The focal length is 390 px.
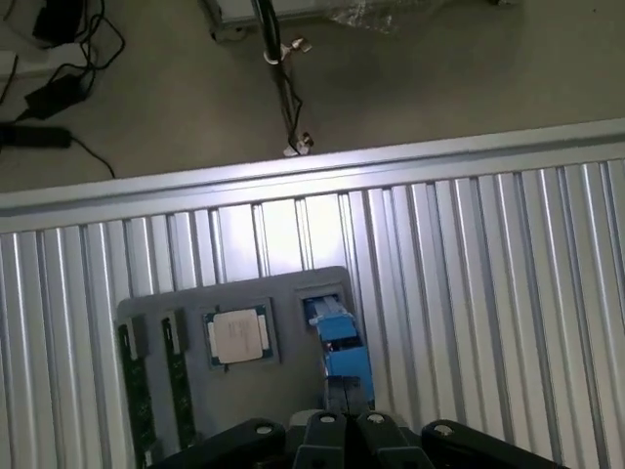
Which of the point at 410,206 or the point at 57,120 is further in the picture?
the point at 57,120

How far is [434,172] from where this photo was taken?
1.144 ft

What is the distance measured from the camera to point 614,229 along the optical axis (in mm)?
347

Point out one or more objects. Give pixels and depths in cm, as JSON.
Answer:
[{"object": "square chip", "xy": [236, 337], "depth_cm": 31.9}, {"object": "disk", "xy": [343, 337], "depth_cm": 18.3}]

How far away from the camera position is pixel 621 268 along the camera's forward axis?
0.344 meters

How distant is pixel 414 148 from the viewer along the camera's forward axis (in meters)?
0.349

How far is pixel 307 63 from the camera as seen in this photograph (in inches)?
47.28

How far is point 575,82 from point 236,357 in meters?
1.391

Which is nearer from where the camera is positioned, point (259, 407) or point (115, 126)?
point (259, 407)

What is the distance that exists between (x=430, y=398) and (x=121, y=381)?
0.899ft

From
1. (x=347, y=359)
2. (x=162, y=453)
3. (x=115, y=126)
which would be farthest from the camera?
(x=115, y=126)

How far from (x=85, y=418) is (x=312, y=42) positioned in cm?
118.3

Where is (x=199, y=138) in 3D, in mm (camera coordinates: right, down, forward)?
(-349, -313, 1192)

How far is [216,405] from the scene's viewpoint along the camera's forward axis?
1.085 ft

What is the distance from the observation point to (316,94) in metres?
1.193

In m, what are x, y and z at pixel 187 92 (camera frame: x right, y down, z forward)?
(-0.389, -0.461, 1.203)

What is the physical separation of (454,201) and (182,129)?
1046mm

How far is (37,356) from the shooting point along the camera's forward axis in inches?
13.42
